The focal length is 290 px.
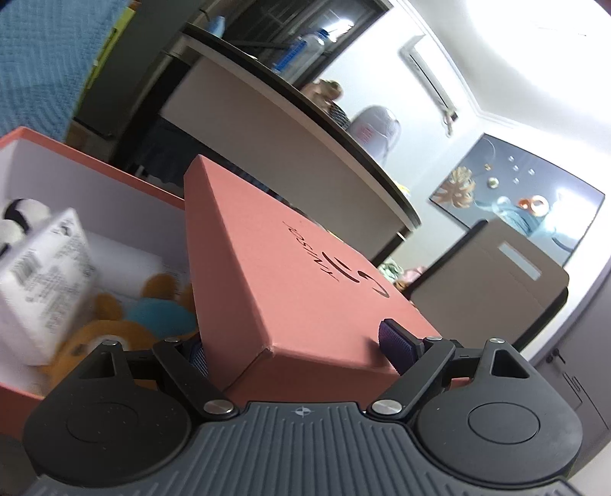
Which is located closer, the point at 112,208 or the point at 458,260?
the point at 112,208

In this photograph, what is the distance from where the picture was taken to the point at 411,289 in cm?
67.3

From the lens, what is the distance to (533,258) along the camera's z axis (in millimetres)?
476

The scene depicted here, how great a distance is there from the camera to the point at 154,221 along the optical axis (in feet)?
1.14

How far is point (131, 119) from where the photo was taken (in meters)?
0.44

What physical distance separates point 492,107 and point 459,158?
27.77 inches

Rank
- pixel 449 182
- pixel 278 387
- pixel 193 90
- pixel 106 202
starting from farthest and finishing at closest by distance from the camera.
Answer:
pixel 449 182 > pixel 193 90 > pixel 106 202 > pixel 278 387

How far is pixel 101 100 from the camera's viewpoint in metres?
1.17

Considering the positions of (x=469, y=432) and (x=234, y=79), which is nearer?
(x=469, y=432)

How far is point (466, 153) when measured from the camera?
2.40m

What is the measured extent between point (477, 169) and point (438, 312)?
7.599 feet

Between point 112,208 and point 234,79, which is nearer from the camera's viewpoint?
point 112,208

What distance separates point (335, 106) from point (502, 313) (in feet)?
1.89

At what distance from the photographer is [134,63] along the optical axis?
1.13 metres

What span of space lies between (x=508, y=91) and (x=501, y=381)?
289.2 centimetres

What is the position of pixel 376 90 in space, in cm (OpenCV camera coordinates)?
(66.6, -149.1, 218.4)

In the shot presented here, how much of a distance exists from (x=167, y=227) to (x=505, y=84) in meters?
2.82

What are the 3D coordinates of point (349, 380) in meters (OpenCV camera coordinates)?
(0.020, 0.051, 0.112)

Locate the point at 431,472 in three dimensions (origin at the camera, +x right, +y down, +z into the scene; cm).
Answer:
(2.4, 4.0, 3.8)

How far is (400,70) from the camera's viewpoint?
210.1 centimetres

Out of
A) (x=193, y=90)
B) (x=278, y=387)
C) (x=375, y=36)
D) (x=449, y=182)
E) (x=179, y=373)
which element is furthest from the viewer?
(x=449, y=182)

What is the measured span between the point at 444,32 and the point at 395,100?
34.67 inches

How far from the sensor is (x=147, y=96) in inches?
16.62
